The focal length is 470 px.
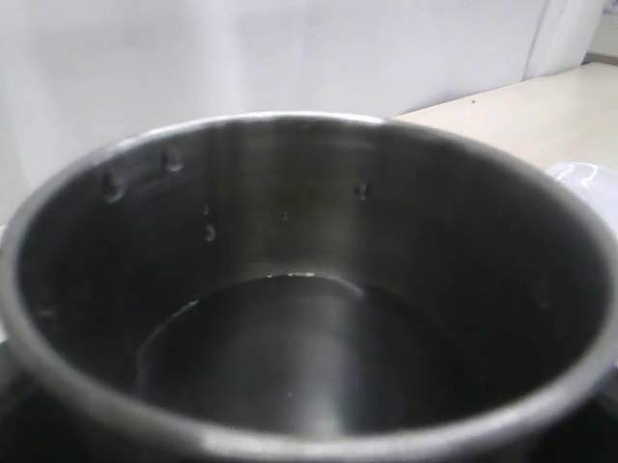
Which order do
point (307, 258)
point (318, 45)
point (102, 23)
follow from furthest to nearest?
1. point (318, 45)
2. point (102, 23)
3. point (307, 258)

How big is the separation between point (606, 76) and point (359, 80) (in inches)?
21.52

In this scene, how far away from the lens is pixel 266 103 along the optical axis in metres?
0.468

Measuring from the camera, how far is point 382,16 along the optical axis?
1.703 ft

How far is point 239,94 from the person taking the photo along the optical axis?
44.3 cm

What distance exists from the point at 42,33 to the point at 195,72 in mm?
117

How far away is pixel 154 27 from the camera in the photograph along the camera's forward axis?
0.371 m

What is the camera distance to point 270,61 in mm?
452

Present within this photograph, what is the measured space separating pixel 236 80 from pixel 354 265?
332 millimetres

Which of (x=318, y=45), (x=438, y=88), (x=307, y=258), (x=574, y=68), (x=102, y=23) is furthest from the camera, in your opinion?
(x=574, y=68)

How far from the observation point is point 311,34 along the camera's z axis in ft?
1.538

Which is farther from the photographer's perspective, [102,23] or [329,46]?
[329,46]

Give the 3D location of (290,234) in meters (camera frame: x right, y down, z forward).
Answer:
(-0.005, 0.007, 0.142)

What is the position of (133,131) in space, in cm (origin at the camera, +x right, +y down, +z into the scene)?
(-14.2, -6.4, 39.2)

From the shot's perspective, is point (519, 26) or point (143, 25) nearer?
point (143, 25)

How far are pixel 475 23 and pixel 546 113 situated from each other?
0.492 feet

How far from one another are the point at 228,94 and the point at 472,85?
0.404 m

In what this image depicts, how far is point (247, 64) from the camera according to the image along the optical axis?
17.17 inches

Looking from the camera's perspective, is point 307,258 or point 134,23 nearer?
point 307,258

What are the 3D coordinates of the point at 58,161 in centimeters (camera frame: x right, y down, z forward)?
(-18.9, -3.7, 36.5)

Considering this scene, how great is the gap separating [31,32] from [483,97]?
566 millimetres

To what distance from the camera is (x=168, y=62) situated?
388 millimetres

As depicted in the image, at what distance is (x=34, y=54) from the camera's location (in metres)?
0.326
